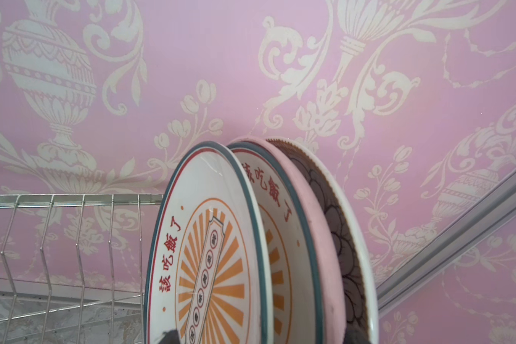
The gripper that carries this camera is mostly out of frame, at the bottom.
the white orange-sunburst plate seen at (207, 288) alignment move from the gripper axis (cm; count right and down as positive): -3.7, 5.3
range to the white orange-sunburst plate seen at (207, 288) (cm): 18.7
